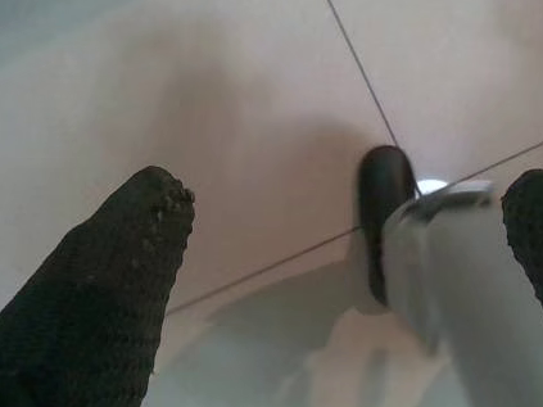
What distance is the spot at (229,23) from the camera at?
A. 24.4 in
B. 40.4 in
A
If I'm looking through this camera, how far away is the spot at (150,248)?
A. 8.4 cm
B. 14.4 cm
A
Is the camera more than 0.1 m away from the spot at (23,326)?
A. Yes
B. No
B
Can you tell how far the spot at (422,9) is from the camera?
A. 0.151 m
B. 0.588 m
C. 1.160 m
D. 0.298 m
B
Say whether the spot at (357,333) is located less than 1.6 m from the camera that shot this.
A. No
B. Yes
B
